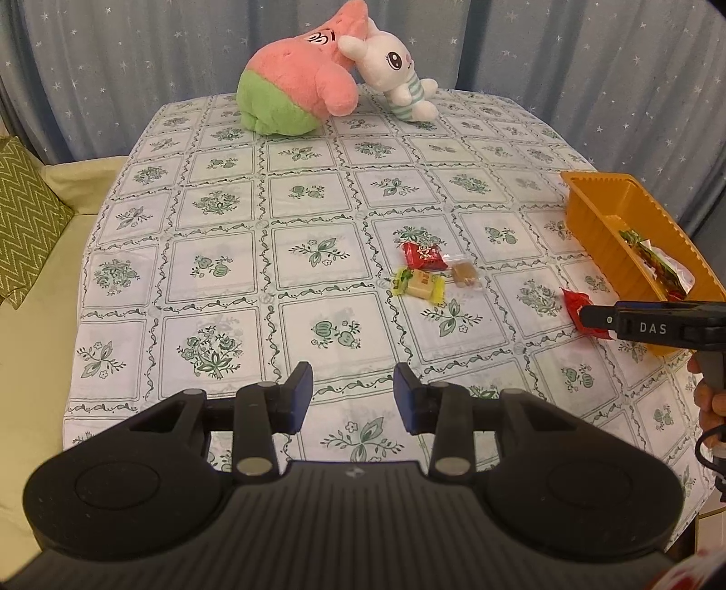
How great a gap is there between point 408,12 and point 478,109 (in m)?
0.270

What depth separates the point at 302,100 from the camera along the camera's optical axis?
376 millimetres

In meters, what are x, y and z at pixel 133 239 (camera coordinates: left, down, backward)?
(0.234, -0.051, -0.303)

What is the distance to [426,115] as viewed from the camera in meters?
0.470

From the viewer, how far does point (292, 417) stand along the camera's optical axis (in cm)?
9.1

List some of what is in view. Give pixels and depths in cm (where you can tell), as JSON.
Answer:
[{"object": "big red candy", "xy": [576, 303]}, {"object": "counter", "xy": [317, 190], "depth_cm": 36.6}]

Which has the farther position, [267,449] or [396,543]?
[267,449]

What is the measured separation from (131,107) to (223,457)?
98.0 centimetres

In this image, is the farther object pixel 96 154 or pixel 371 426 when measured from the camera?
pixel 96 154

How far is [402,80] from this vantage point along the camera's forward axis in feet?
1.425

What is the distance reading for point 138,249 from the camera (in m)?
0.296

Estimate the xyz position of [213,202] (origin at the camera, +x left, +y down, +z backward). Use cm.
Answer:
(15.6, -9.4, -34.4)

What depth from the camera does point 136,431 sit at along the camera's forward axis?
6.7cm

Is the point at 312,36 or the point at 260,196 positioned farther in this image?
the point at 312,36

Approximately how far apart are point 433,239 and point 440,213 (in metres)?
0.043

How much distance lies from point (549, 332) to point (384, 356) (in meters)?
0.162

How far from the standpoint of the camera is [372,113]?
1.690ft

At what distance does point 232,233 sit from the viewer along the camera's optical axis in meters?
0.318
